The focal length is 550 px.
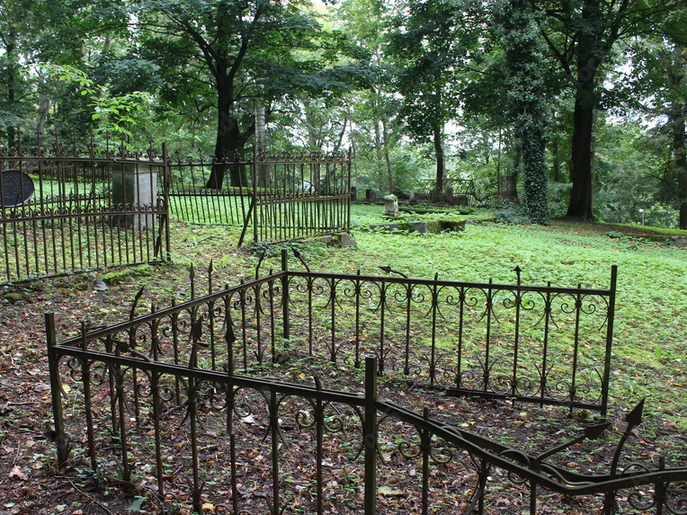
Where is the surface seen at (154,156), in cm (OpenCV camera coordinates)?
(-294, -156, 838)

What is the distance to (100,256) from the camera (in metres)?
8.31

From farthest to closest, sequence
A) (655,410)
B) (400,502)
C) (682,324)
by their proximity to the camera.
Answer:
(682,324) → (655,410) → (400,502)

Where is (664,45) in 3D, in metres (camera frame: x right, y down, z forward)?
(14.47, -9.57, 25.87)

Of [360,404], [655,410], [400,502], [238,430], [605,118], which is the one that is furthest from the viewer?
[605,118]

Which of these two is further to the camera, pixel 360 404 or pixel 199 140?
pixel 199 140

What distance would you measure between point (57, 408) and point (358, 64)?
19282mm

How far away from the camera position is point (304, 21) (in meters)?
19.8

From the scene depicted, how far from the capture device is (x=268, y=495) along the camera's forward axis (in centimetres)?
314

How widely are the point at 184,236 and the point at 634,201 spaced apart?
3205cm

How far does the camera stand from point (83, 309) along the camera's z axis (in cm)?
626

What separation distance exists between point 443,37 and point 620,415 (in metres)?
21.7

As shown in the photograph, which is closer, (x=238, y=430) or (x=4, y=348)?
(x=238, y=430)

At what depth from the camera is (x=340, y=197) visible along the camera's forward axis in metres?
12.1

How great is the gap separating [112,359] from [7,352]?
2.84 m

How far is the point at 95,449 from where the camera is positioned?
11.3 feet

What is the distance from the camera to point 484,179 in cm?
3799

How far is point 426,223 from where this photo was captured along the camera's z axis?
1535 cm

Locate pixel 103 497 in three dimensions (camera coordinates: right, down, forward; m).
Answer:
(-1.38, 1.38, 3.03)

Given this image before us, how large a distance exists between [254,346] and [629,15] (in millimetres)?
23184

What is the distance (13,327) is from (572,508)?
17.7ft

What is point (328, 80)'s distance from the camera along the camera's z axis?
19.9m

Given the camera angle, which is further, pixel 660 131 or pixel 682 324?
pixel 660 131
